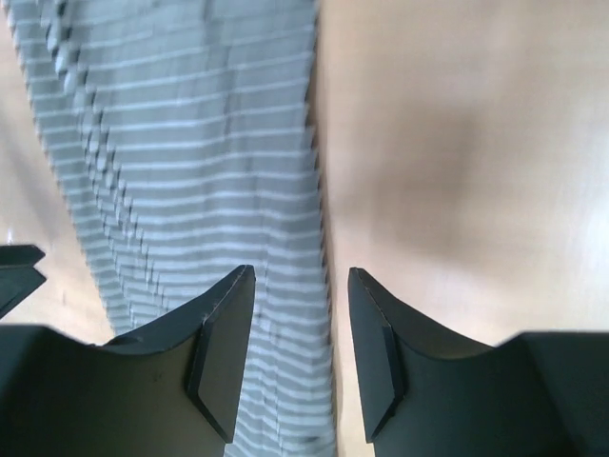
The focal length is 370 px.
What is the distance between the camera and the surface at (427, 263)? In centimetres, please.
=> 15.9 centimetres
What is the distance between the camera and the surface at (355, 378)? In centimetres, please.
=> 20.3 centimetres
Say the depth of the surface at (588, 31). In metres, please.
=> 0.109 metres
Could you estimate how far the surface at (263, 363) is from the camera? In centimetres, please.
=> 23.1 centimetres
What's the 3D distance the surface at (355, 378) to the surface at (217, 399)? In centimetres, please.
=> 12.9 centimetres
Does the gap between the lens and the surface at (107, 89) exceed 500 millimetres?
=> no
